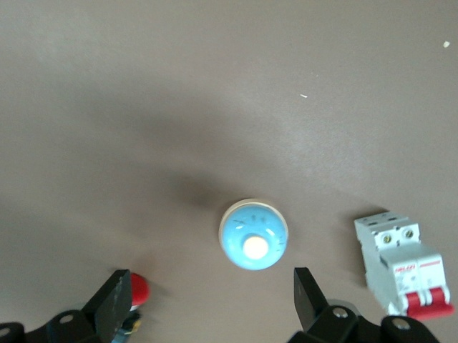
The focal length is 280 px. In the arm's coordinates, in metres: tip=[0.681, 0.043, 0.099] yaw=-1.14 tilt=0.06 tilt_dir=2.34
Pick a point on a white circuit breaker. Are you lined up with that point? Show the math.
White circuit breaker: pixel (404, 269)
Where the gripper would land: (222, 227)
Offset right in the picture ≈ 0.140 m
Offset up in the picture ≈ -0.019 m
Picture right, in the arm's axes = (cos(yaw), sin(yaw)) = (cos(-1.14), sin(-1.14)) = (0.418, -0.909)
Picture up, in the arm's axes = (-sin(yaw), cos(yaw)) = (0.909, 0.418)
Move = offset right × picture right + offset up × picture up = 0.140 × (0.418, -0.909) + (-0.019) × (0.909, 0.418) = (0.041, -0.135) m
New position = tip + move = (0.681, 0.043) + (0.041, -0.135) = (0.722, -0.092) m
Distance to move = √(0.041² + (-0.135)²) = 0.141 m
Lined up (within 0.02 m)? 0.141 ≥ 0.02, so no
